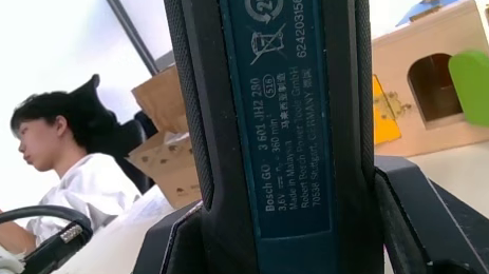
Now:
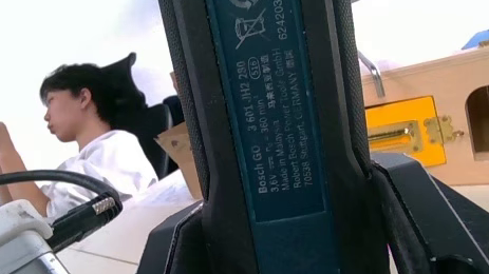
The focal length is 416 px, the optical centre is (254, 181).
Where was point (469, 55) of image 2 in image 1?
[402, 31]
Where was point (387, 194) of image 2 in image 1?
on the gripper
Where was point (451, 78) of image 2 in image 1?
[389, 56]
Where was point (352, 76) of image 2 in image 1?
on the gripper
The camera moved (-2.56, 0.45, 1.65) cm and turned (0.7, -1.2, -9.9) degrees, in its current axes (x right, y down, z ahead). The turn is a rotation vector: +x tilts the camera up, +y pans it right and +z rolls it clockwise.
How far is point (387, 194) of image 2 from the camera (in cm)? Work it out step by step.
Same point in image 1: it moves with the camera, so can't triangulate
Depth ≈ 7.3 cm
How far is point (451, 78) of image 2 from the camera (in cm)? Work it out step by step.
Same point in image 1: (389, 56)
Lens distortion: small
Without the rotation = (389, 56) rotated by (-0.7, 1.2, 9.9) degrees = (417, 86)
Shift in x = 417 - 451 = -34 px
Pixels from centre = 417 - 254 = 163 px
Depth = (focal length * move right - pixels from centre * move ahead) / shift = (416 * (-2.56) - 163 * 1.65) / (-34) = (-1064.96 - 268.95) / (-34) = -1333.91 / (-34) = 39.2 cm
